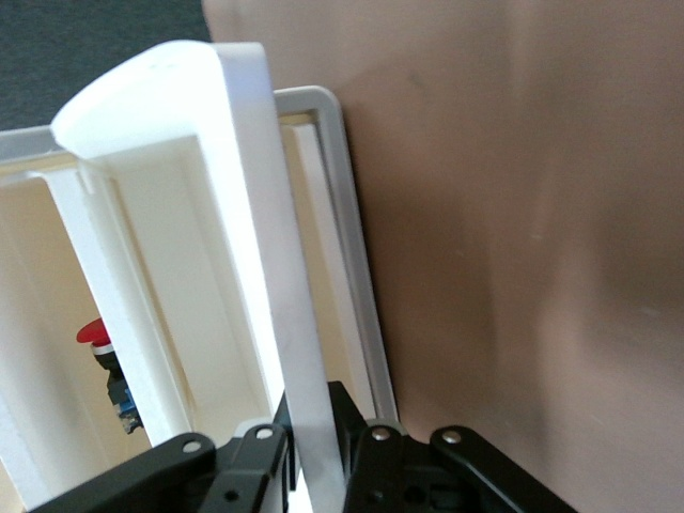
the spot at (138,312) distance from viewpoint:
23.0cm
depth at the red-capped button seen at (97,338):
25.4cm
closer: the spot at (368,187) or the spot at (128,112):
The spot at (128,112)
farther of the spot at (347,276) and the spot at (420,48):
The spot at (347,276)
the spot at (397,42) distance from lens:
18.7cm
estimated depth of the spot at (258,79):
10.3cm
